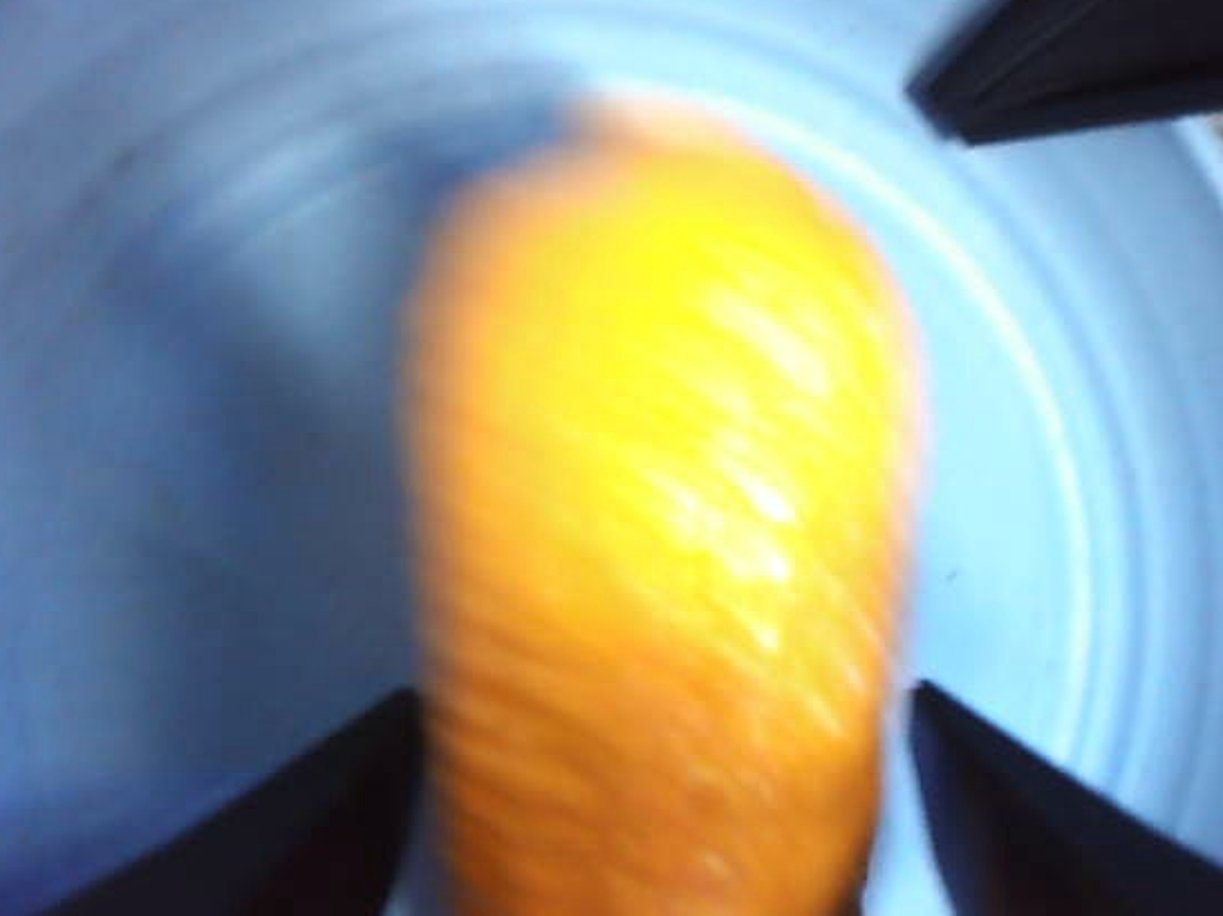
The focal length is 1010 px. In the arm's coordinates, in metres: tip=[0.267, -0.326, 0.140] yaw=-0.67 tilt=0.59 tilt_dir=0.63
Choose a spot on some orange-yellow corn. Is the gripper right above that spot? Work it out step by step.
Orange-yellow corn: pixel (666, 583)
Spot straight below the gripper: (676, 713)
Offset right in the image ≈ -0.004 m
Offset up in the image ≈ 0.015 m
Image right, in the arm's axes = (cos(yaw), sin(yaw)) = (cos(-0.67), sin(-0.67)) = (0.784, -0.621)
Image up, in the arm's axes = (-sin(yaw), cos(yaw)) = (0.621, 0.784)
Move = offset right * image right + offset up * image up = -0.004 * (0.784, -0.621) + 0.015 * (0.621, 0.784) = (0.006, 0.014) m
New position = tip + move = (0.267, -0.326) + (0.006, 0.014) = (0.273, -0.312) m
Distance to move = sqrt(0.006^2 + 0.014^2) = 0.015 m
Lined up (within 0.02 m)? 0.015 < 0.02, so yes
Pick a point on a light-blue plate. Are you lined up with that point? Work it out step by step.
Light-blue plate: pixel (162, 379)
Spot straight below the gripper: (676, 713)
Offset right in the image ≈ -0.065 m
Offset up in the image ≈ 0.043 m
Image right, in the arm's axes = (cos(yaw), sin(yaw)) = (cos(-0.67), sin(-0.67)) = (0.784, -0.621)
Image up, in the arm's axes = (-sin(yaw), cos(yaw)) = (0.621, 0.784)
Move = offset right * image right + offset up * image up = -0.065 * (0.784, -0.621) + 0.043 * (0.621, 0.784) = (-0.024, 0.074) m
New position = tip + move = (0.267, -0.326) + (-0.024, 0.074) = (0.243, -0.252) m
Distance to move = sqrt((-0.024)^2 + 0.074^2) = 0.078 m
Lined up (within 0.02 m)? 0.078 >= 0.02, so no
